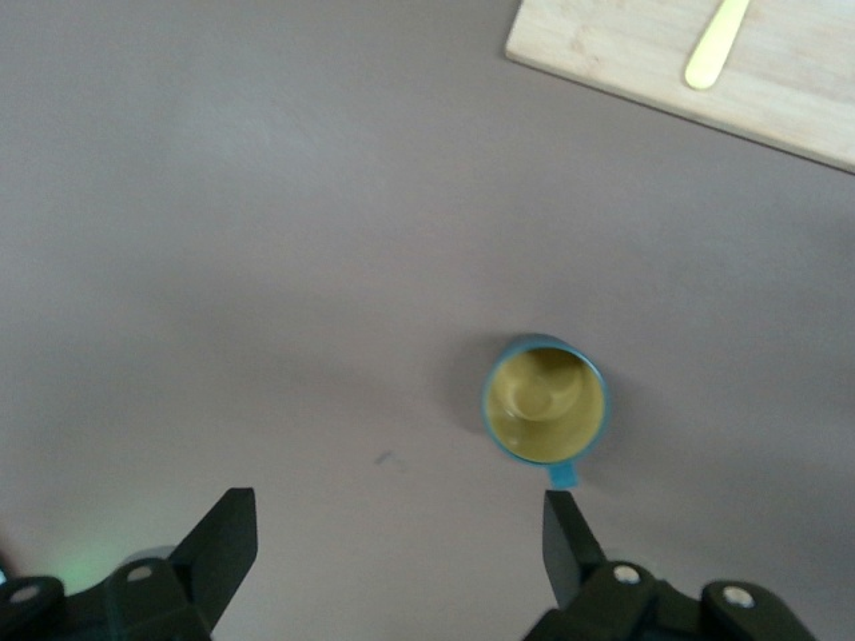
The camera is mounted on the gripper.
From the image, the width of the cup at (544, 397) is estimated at 0.100 meters.
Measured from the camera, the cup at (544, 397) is 0.432 meters away.
